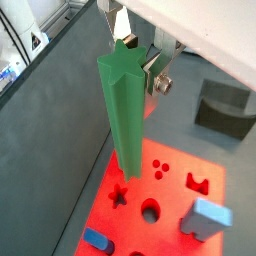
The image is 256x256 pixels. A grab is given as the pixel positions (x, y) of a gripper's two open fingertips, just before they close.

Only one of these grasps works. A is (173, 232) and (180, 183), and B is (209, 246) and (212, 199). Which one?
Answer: B

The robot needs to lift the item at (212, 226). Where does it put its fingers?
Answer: [[183, 238], [223, 198]]

